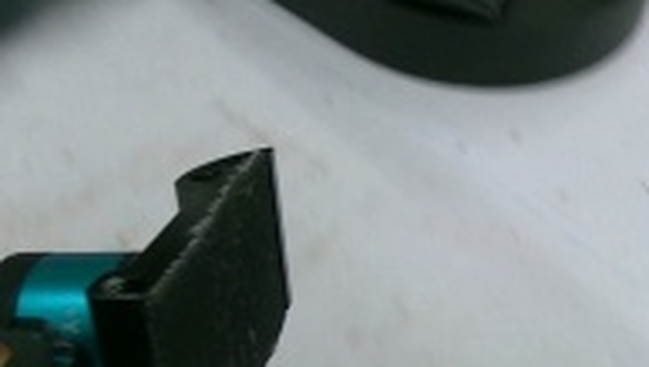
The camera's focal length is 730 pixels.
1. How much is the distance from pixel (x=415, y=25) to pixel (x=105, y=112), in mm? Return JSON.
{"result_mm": 105}
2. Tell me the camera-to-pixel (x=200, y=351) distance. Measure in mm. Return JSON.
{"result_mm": 86}
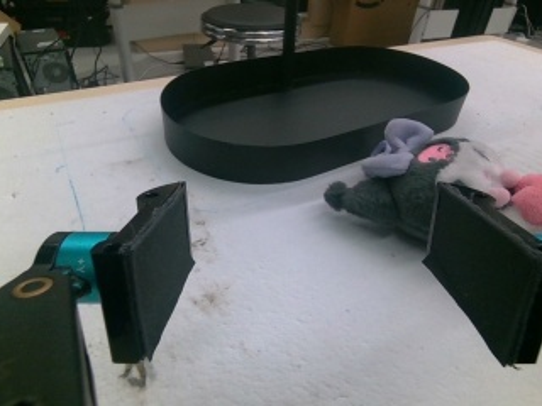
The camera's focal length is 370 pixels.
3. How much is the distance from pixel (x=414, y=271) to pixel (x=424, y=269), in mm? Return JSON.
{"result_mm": 7}
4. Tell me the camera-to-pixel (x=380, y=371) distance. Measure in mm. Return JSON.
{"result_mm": 155}
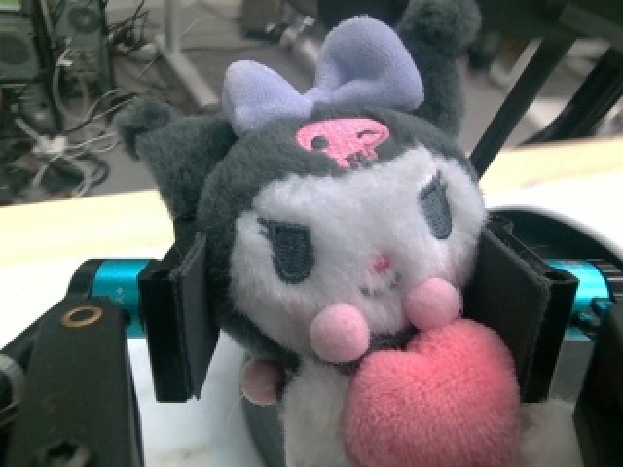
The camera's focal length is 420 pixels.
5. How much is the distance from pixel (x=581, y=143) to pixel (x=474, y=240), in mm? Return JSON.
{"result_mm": 548}
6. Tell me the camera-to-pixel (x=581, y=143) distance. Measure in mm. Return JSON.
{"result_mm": 533}
